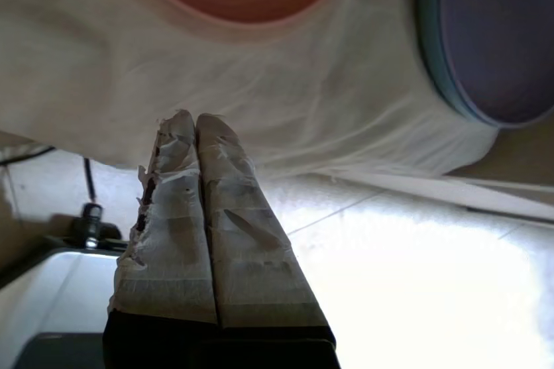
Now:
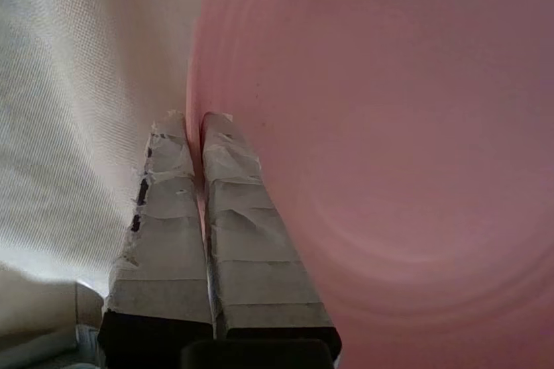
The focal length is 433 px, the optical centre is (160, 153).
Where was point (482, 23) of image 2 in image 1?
out of view
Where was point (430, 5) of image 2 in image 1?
out of view
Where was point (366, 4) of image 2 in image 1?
out of view
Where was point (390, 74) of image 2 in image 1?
out of view
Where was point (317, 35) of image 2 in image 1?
out of view
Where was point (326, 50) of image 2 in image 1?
out of view
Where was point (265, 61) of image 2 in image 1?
out of view
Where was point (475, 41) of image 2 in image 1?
out of view
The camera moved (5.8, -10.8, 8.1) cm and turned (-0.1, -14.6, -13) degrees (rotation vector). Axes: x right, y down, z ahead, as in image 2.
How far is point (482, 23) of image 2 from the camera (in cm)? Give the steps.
Match in image 1: out of view, so can't triangulate
Estimated depth ≈ 17.5 cm
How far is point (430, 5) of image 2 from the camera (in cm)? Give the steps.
Match in image 1: out of view, so can't triangulate
Estimated depth ≈ 17.1 cm
